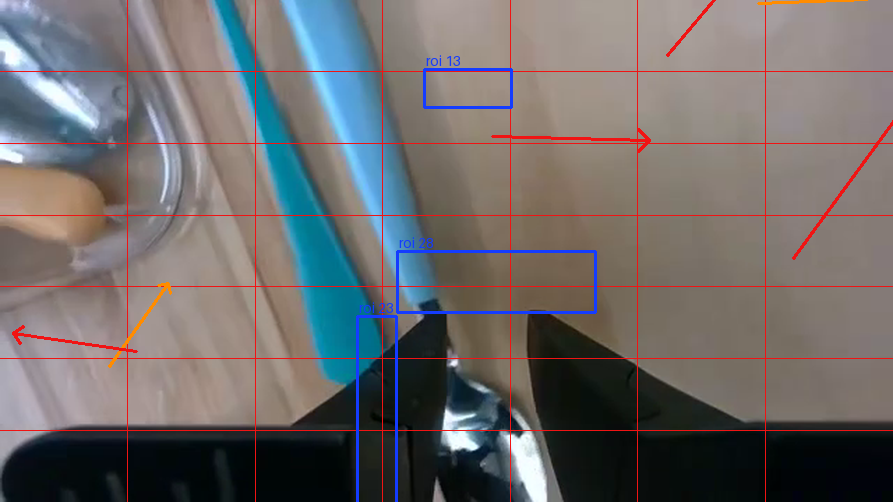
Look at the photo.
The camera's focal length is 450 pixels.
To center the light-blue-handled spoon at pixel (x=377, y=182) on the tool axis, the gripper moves 0.03 m left and 0.03 m up.
